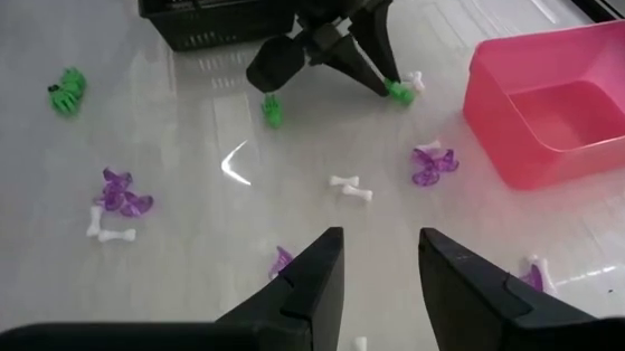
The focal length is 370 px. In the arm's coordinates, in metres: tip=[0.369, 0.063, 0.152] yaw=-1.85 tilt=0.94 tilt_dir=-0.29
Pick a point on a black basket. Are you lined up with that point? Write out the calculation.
Black basket: pixel (205, 17)
Spot straight below the gripper: (369, 345)
Offset right in the image ≈ -0.158 m
Offset up in the image ≈ 0.287 m
Image right, in the arm's axes = (cos(yaw), sin(yaw)) = (cos(-1.85), sin(-1.85)) = (-0.276, -0.961)
Image up, in the arm's axes = (-sin(yaw), cos(yaw)) = (0.961, -0.276)
Move = offset right × image right + offset up × image up = -0.158 × (-0.276, -0.961) + 0.287 × (0.961, -0.276) = (0.319, 0.073) m
Target = tip + move = (0.369, 0.063) + (0.319, 0.073) = (0.688, 0.136) m
Length of the move = √(0.319² + 0.073²) = 0.327 m
Lined up (within 0.02 m)? 0.327 ≥ 0.02, so no
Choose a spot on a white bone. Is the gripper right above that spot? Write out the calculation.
White bone: pixel (351, 190)
Spot straight below the gripper: (369, 345)
Offset right in the image ≈ -0.013 m
Offset up in the image ≈ 0.119 m
Image right, in the arm's axes = (cos(yaw), sin(yaw)) = (cos(-1.85), sin(-1.85)) = (-0.276, -0.961)
Image up, in the arm's axes = (-sin(yaw), cos(yaw)) = (0.961, -0.276)
Move = offset right × image right + offset up × image up = -0.013 × (-0.276, -0.961) + 0.119 × (0.961, -0.276) = (0.118, -0.020) m
Target = tip + move = (0.369, 0.063) + (0.118, -0.020) = (0.487, 0.043) m
Length of the move = √(0.118² + (-0.020)²) = 0.120 m
Lined up (within 0.02 m)? 0.120 ≥ 0.02, so no
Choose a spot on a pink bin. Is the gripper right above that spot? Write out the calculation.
Pink bin: pixel (585, 98)
Spot straight below the gripper: (369, 345)
Offset right in the image ≈ 0.231 m
Offset up in the image ≈ 0.241 m
Image right, in the arm's axes = (cos(yaw), sin(yaw)) = (cos(-1.85), sin(-1.85)) = (-0.276, -0.961)
Image up, in the arm's axes = (-sin(yaw), cos(yaw)) = (0.961, -0.276)
Move = offset right × image right + offset up × image up = 0.231 × (-0.276, -0.961) + 0.241 × (0.961, -0.276) = (0.168, -0.289) m
Target = tip + move = (0.369, 0.063) + (0.168, -0.289) = (0.537, -0.226) m
Length of the move = √(0.168² + (-0.289)²) = 0.334 m
Lined up (within 0.02 m)? 0.334 ≥ 0.02, so no
